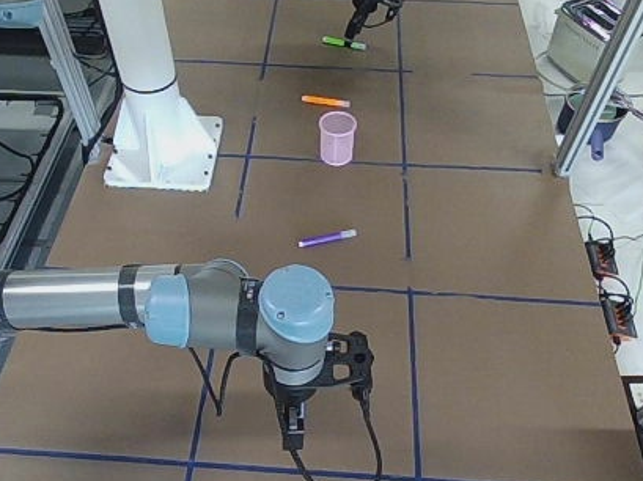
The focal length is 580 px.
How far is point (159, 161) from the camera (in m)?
1.40
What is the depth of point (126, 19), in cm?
113.8
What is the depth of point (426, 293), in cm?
123.8
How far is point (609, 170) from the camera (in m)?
1.60
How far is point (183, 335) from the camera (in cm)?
59.6
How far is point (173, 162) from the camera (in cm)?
144.3
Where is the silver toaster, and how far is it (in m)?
(582, 25), 1.770 m
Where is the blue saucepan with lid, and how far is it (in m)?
(615, 107), 1.625 m
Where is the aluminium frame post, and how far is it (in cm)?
(629, 38), 112.9 cm
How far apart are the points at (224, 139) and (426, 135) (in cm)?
53.5
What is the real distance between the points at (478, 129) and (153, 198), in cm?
87.4
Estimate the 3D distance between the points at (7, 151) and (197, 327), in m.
2.38
